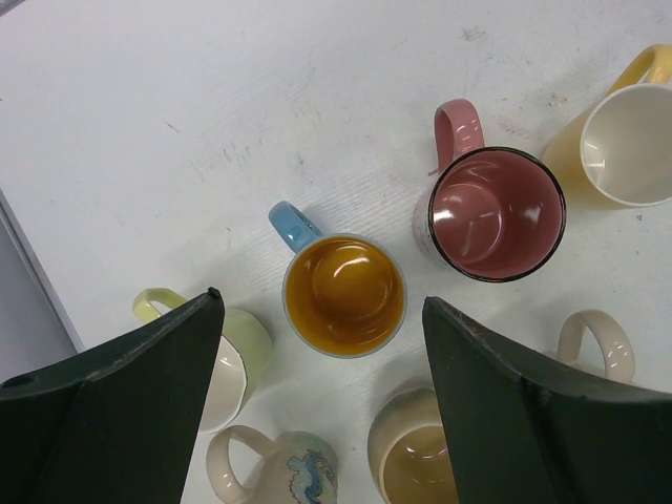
### How far does pixel <282, 362> lie from the point of view of this shot, in centimetres? Roughly is fine. Don't use digits.
forty centimetres

### Pixel <521, 483> is how far from the camera, in centimetres? Roughly is fine. Don't use digits.
seven centimetres

### Camera-to-pixel <608, 396> range, in centimetres? Roughly is fine. Don't use digits.
six centimetres

### Can you tell how far pixel <517, 470> is from the camera, in centimetres? Roughly is fine. Don't use digits.
seven centimetres

### Can you tell me whether pixel <333, 405> or pixel <445, 135> is closer to the camera?
pixel <445, 135>

